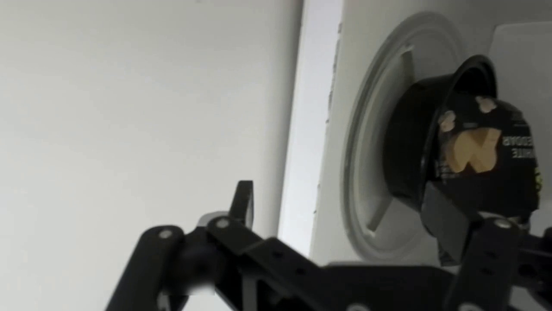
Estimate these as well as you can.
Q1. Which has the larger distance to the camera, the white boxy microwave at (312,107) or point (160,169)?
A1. The white boxy microwave at (312,107) is the more distant one.

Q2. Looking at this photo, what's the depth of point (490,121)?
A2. About 33.1 centimetres.

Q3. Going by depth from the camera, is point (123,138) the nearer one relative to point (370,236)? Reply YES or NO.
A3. YES.

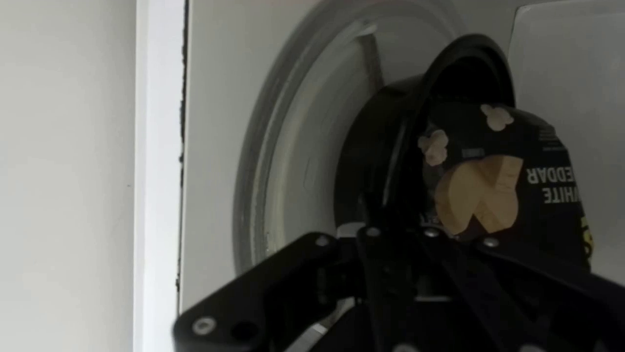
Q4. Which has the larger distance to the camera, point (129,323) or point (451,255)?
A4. Point (129,323) is the more distant one.

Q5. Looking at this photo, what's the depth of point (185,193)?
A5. About 16.3 centimetres.

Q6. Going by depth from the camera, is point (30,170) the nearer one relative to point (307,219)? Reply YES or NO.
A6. YES.

